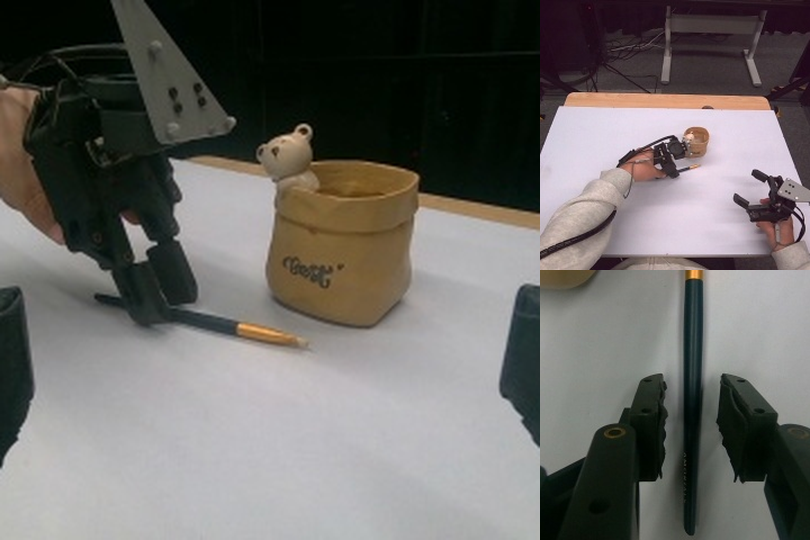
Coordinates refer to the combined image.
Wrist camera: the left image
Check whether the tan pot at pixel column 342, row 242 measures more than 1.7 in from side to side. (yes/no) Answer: Yes
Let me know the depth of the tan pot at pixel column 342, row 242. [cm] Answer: 25.3 cm
